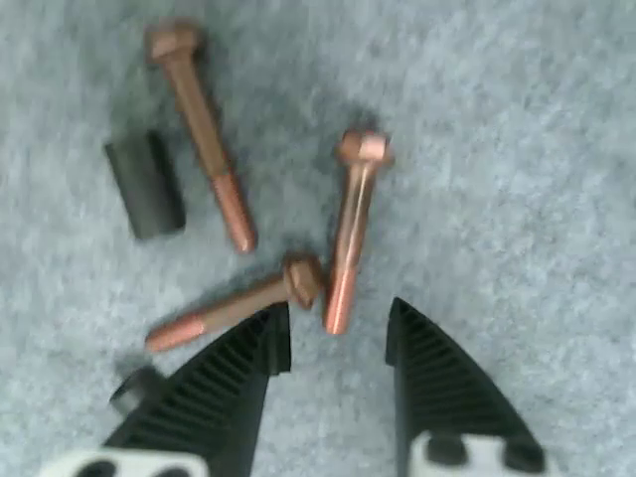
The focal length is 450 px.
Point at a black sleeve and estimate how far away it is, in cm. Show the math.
Position in the image: (145, 183)
Edges: (130, 133), (165, 233)
Span in the image = √((165 − 130)² + (233 − 133)²) = 106 px
Actual span ≈ 3.3 cm
Depth = focal length × actual span ÷ span in the image = 450 × 3.3 ÷ 106 = 14.0 cm
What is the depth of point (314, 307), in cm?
17.3
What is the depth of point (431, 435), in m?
0.08
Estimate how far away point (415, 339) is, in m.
0.11
